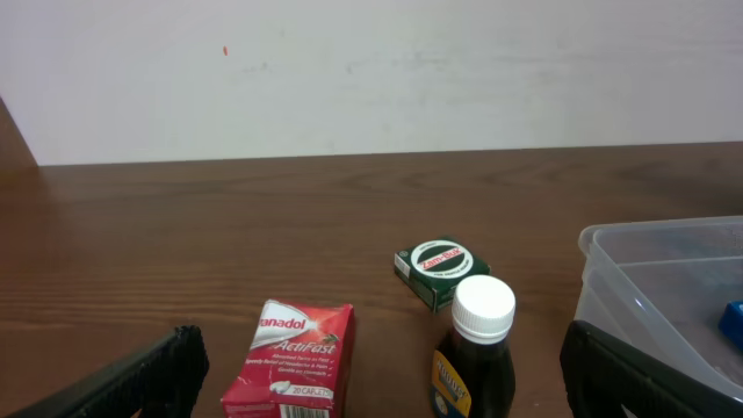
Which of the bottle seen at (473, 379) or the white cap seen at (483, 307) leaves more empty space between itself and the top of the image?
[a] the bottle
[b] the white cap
a
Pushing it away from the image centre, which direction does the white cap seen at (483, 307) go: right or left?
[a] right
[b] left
a
